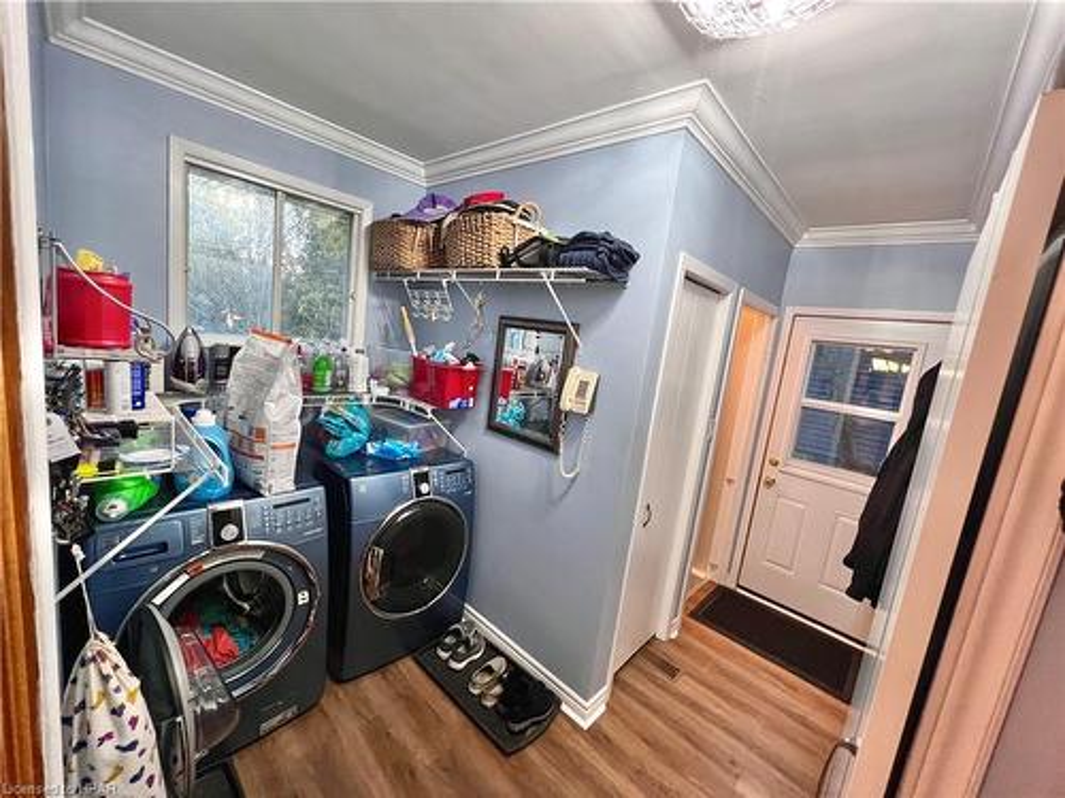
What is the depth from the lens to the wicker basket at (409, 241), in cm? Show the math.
Opposite edges: (368, 245), (440, 245)
True span across the line of sight: about 35.9 cm
Span in the image = 440 - 368 = 72 px
Focal length: about 430 px
Distance = focal length * true span / span in the image = 430 * 35.9 / 72 = 214.4 cm
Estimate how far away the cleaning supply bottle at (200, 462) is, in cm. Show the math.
Opposite edges: (196, 411), (211, 502)
True span across the line of sight: about 31.1 cm
Span in the image = sqrt((211 - 196)^2 + (502 - 411)^2) = 92 px
Distance = focal length * true span / span in the image = 430 * 31.1 / 92 = 145.4 cm
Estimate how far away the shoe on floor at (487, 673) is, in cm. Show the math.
Opposite edges: (468, 690), (506, 660)
True span across the line of sight: about 22.2 cm
Span in the image = sqrt((506 - 468)^2 + (690 - 660)^2) = 48 px
Distance = focal length * true span / span in the image = 430 * 22.2 / 48 = 198.9 cm
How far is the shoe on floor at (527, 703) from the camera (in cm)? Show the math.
Opposite edges: (521, 672), (521, 734)
True span across the line of sight: about 26.4 cm
Span in the image = 734 - 672 = 62 px
Distance = focal length * true span / span in the image = 430 * 26.4 / 62 = 183.1 cm
